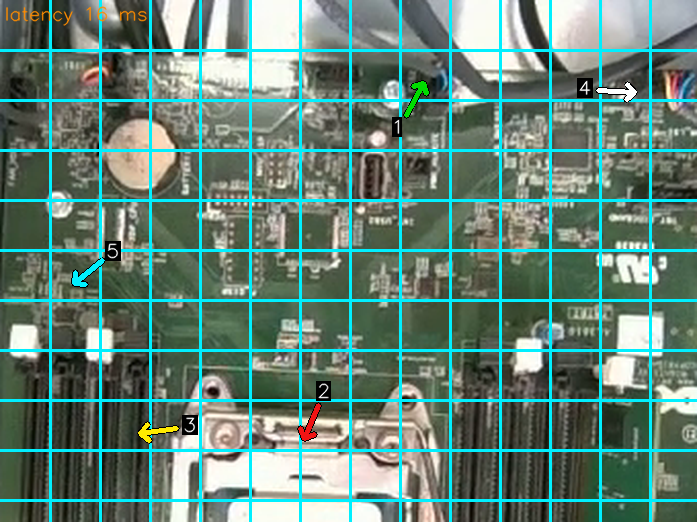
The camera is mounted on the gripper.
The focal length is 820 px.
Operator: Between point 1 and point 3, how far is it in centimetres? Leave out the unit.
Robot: 12.8
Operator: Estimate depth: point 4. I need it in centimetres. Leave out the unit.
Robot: 24.8
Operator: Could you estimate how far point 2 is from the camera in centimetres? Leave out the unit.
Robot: 22.4
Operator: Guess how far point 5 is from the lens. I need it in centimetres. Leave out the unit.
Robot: 22.8
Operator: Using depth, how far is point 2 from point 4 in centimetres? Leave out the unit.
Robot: 13.7
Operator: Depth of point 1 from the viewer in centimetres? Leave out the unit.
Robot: 24.2
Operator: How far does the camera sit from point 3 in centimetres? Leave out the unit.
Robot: 22.3
